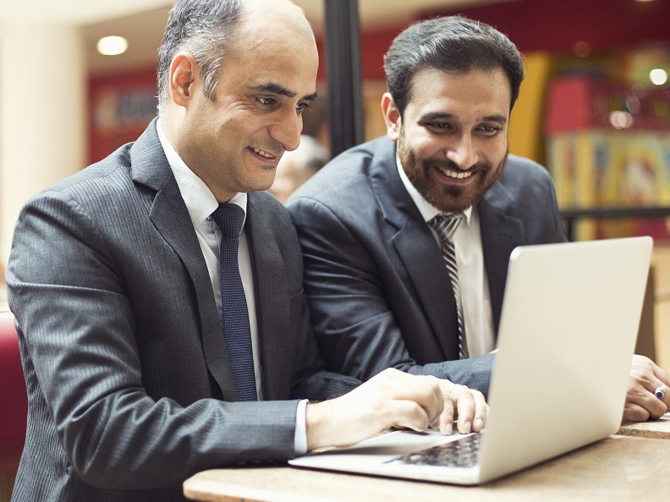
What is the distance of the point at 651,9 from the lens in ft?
19.2

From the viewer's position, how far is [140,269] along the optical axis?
1.33 m

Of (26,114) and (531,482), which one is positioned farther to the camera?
(26,114)

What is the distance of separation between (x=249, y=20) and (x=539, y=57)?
5.08 m

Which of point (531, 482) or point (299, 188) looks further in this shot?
point (299, 188)

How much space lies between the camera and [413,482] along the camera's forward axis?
101 centimetres

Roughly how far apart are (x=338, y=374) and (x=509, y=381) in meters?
0.76

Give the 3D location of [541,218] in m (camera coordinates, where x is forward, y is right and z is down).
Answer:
(2.13, 0.49, -0.08)

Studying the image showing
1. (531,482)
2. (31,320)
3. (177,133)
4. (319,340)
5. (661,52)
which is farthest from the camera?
(661,52)

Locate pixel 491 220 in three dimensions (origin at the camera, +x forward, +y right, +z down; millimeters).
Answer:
(2028, 353, -68)

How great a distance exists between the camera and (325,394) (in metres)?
1.65

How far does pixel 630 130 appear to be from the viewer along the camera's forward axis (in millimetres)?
6218

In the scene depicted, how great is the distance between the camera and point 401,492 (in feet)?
3.20

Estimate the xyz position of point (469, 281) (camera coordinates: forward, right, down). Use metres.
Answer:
(1.99, 0.30, 0.07)

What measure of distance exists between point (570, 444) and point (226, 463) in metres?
0.44

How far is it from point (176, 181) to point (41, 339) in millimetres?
367

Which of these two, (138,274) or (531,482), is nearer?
(531,482)

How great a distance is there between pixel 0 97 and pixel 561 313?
5754mm

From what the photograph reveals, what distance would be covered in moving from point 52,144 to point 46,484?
5.17 meters

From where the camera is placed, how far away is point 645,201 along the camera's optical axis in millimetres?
6188

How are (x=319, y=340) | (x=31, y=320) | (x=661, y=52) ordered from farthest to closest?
(x=661, y=52)
(x=319, y=340)
(x=31, y=320)

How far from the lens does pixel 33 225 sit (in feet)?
4.32

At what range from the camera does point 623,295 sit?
1154 millimetres
